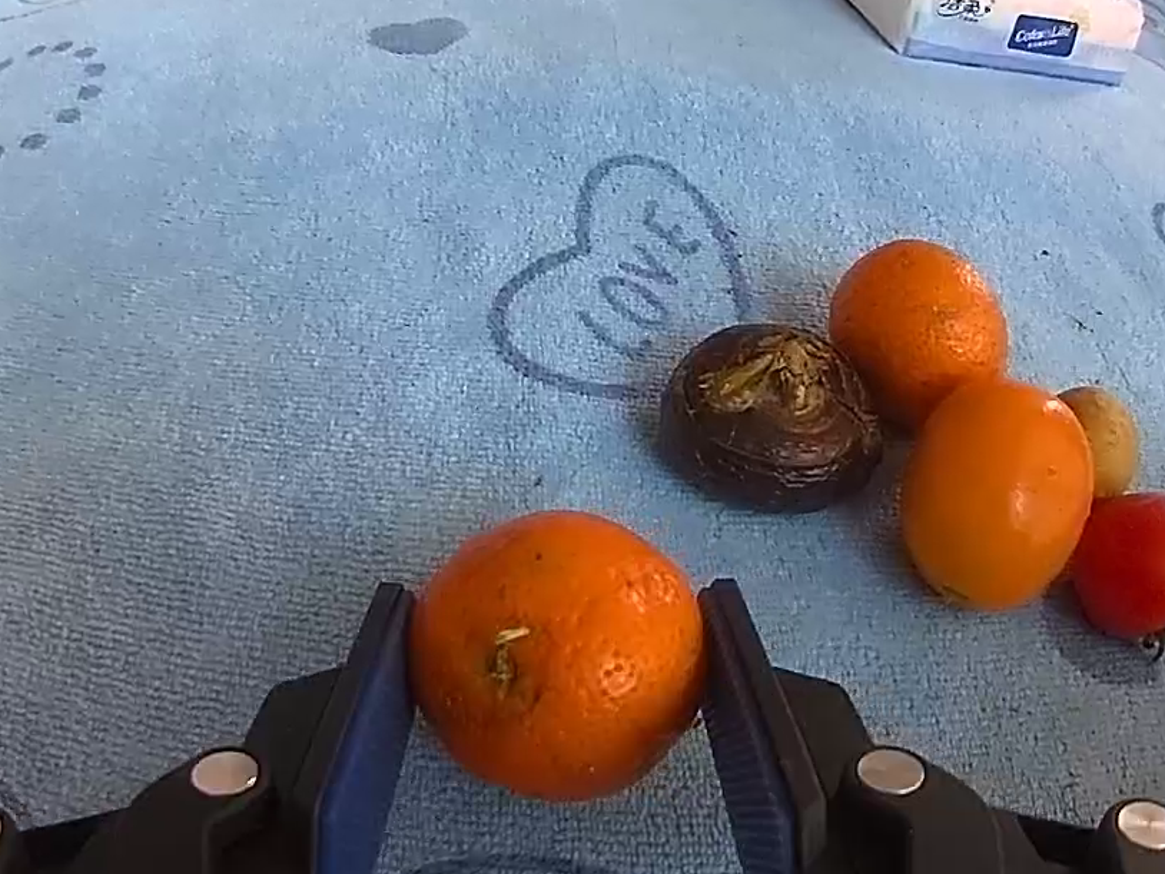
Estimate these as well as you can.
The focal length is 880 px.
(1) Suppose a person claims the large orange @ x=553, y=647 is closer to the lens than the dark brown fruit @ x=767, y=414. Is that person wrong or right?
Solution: Right.
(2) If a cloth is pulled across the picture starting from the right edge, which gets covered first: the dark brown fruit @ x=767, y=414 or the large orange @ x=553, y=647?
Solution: The dark brown fruit.
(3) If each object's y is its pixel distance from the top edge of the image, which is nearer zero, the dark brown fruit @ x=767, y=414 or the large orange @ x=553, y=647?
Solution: The dark brown fruit.
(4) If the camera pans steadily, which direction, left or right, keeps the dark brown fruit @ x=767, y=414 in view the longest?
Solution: Right.
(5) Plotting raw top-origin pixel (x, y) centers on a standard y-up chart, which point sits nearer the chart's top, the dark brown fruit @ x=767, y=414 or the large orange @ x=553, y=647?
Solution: The large orange.
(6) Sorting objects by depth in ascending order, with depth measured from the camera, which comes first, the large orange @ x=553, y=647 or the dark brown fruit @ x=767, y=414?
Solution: The large orange.
